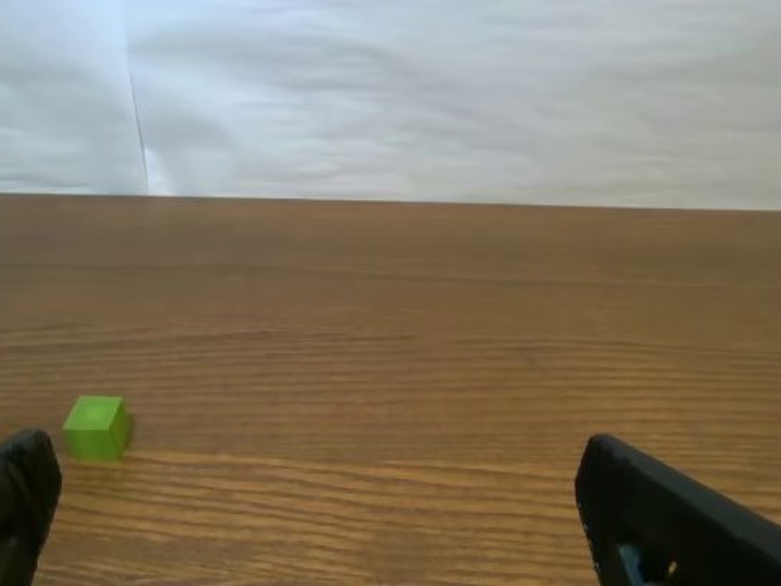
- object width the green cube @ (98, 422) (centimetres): 3.4
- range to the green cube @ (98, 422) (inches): 11.7
